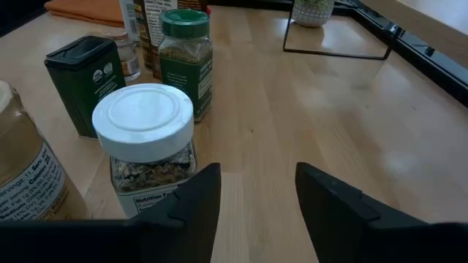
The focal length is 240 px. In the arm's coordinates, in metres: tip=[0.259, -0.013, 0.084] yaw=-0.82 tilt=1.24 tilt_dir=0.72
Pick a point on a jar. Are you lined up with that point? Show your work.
Jar: at (143, 113)
Going straight down, the gripper lands at: (239, 257)
Gap right in the image ≈ -0.054 m
Gap up in the image ≈ 0.015 m
Image right, in the arm's axes = (cos(yaw), sin(yaw)) = (cos(-0.82), sin(-0.82)) = (0.682, -0.731)
Image up, in the arm's axes = (-sin(yaw), cos(yaw)) = (0.731, 0.682)
Move = gap right × image right + gap up × image up = -0.054 × (0.682, -0.731) + 0.015 × (0.731, 0.682) = (-0.026, 0.050) m
New position = tip + move = (0.259, -0.013) + (-0.026, 0.050) = (0.233, 0.037) m
Length of the move = √((-0.026)² + 0.050²) = 0.056 m
Lined up (within 0.02 m)? 0.056 ≥ 0.02, so no
